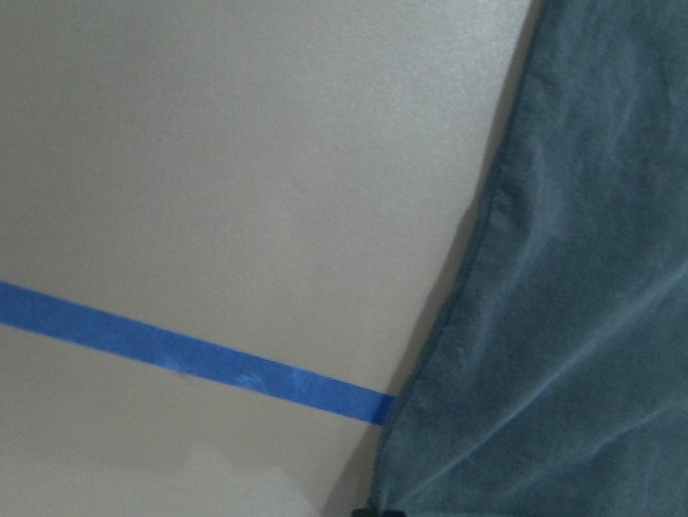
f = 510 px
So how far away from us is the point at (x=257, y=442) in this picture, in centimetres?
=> 14.8 centimetres.
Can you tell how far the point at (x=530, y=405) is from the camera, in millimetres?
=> 180 millimetres.
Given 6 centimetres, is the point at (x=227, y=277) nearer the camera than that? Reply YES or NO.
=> NO.
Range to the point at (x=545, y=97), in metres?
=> 0.168 metres.
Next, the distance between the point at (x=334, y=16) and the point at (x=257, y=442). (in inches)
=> 4.8 inches.
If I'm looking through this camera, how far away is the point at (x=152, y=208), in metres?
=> 0.132 metres.
